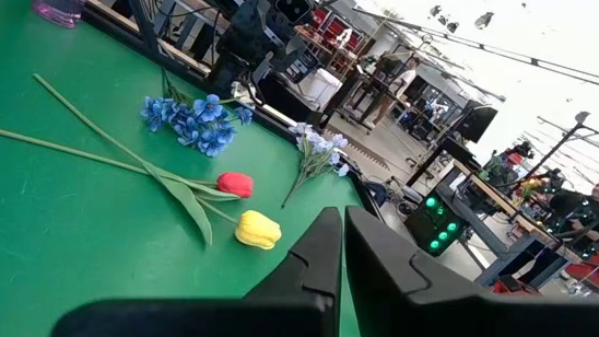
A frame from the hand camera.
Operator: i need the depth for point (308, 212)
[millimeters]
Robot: 539 millimeters
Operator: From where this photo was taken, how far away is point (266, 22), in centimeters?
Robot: 54.5 centimeters
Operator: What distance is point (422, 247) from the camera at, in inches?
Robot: 136.8 inches
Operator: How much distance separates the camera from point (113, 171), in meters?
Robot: 0.348 meters
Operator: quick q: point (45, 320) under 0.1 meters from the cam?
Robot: No
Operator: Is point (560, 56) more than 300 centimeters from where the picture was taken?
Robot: Yes
